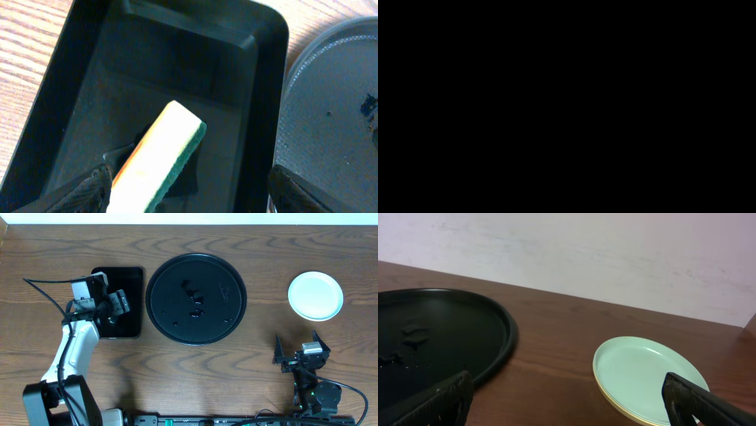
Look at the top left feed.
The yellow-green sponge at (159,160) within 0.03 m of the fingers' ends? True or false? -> false
